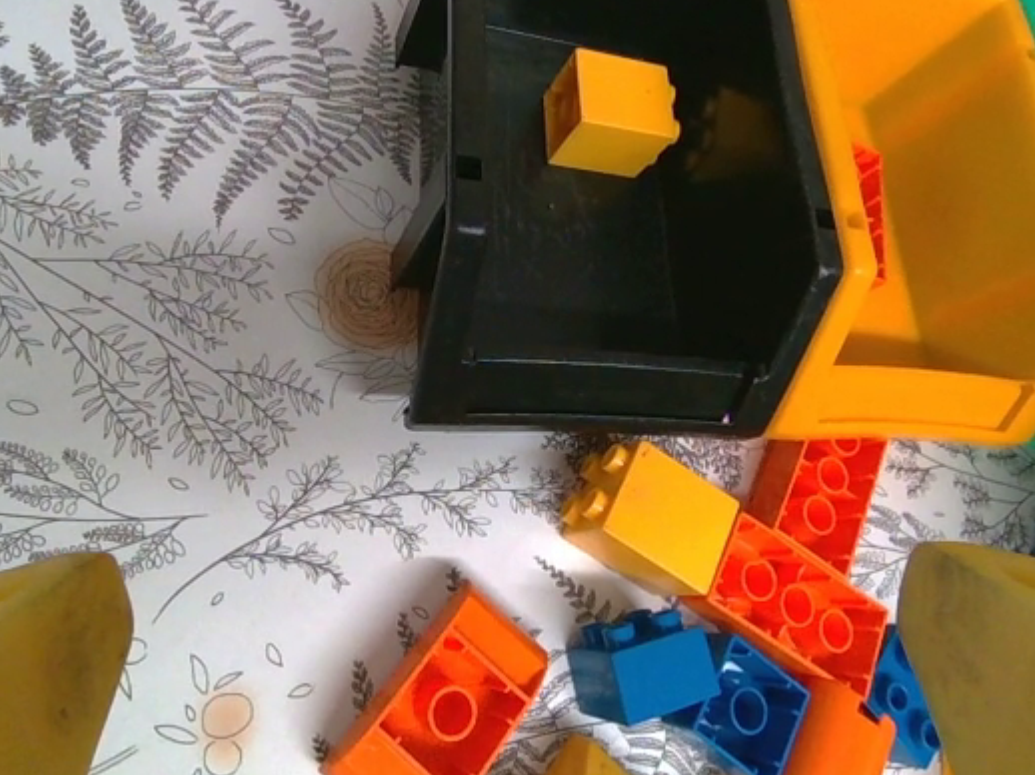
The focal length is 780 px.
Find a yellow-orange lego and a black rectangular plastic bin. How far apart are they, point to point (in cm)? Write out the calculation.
Yellow-orange lego: pixel (608, 102), depth ≈ 28.0 cm
Black rectangular plastic bin: pixel (654, 302), depth ≈ 29.4 cm
Gap across the image ≈ 7.5 cm
Depth gap = 29.4 - 28.0 = 1.4 cm
Total distance = sqrt(gap across the image^2 + depth gap^2) = sqrt(7.5^2 + 1.4^2) = 7.6 cm
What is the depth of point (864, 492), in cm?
27.4
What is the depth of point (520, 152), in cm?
29.8
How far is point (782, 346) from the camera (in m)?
0.239
